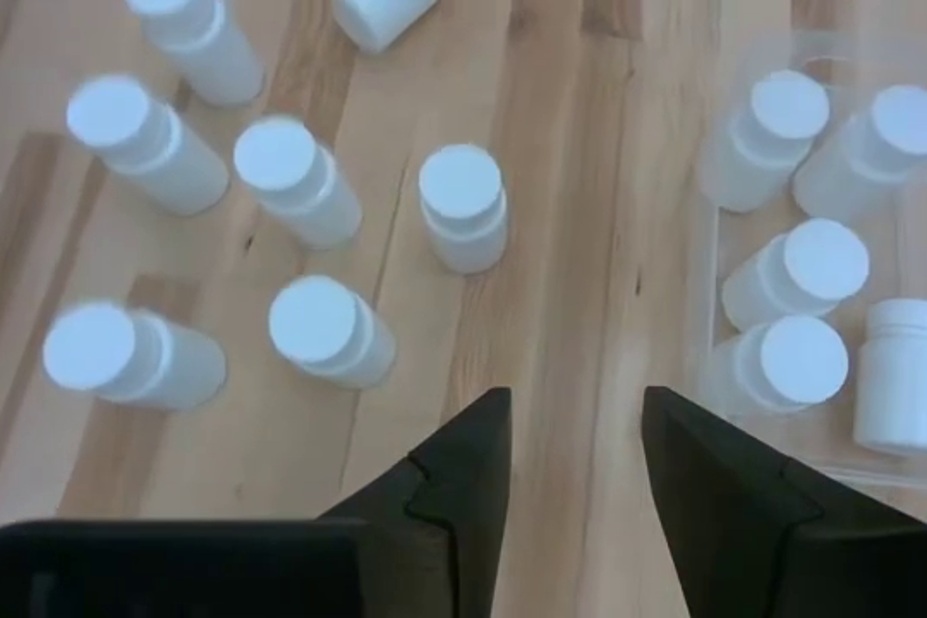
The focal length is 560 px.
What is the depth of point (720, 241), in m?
0.311
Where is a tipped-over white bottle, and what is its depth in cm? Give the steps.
Pixel: (129, 357)
Edges: (46, 335), (224, 379)
Span in the image = sqrt((224 - 46)^2 + (379 - 335)^2) = 183 px
Actual span ≈ 7.7 cm
Depth = focal length * actual span / span in the image = 560 * 7.7 / 183 = 23.6 cm
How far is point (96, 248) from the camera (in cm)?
30.2
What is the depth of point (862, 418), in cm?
26.4
